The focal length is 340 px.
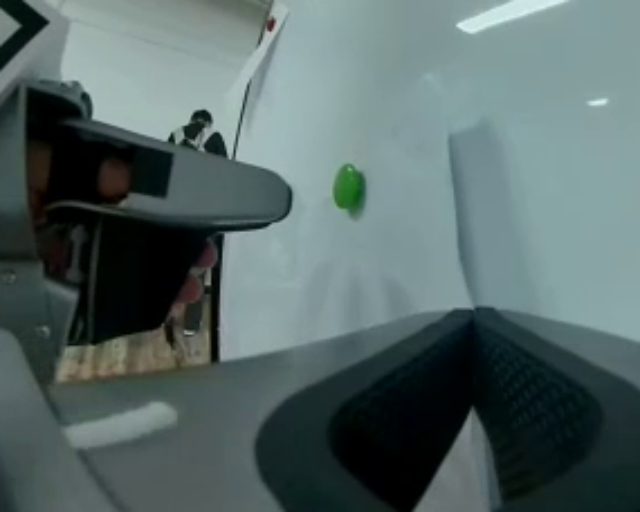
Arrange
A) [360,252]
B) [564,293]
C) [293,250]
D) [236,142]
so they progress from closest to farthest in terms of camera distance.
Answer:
[564,293]
[360,252]
[293,250]
[236,142]

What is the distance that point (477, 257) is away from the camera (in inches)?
5.09

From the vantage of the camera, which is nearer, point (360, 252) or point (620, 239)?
point (620, 239)

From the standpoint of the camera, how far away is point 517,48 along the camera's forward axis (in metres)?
0.10

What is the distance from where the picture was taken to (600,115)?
7.3 centimetres

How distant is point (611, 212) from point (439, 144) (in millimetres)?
90

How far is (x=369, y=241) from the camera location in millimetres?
209

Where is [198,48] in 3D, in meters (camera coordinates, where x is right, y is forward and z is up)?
(-1.197, 2.794, 1.677)

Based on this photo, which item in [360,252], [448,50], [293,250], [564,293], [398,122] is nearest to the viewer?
[564,293]

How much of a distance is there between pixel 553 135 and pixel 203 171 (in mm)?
147

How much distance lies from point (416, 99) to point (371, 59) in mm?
76

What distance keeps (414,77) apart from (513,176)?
9.4 cm

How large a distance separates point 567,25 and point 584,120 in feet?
0.13

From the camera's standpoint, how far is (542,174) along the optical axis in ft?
0.32

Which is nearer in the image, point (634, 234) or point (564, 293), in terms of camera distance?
point (634, 234)

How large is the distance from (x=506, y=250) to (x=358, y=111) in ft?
0.52

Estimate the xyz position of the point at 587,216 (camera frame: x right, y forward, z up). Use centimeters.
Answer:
(8.0, 8.3, 0.7)

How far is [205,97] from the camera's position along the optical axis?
295.1cm

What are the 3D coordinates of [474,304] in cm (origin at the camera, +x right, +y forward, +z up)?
(5.9, 13.2, -2.2)

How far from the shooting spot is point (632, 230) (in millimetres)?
70

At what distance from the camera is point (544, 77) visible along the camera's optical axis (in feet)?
0.30

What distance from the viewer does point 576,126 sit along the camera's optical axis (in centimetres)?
8.2

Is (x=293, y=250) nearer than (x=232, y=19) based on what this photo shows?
Yes
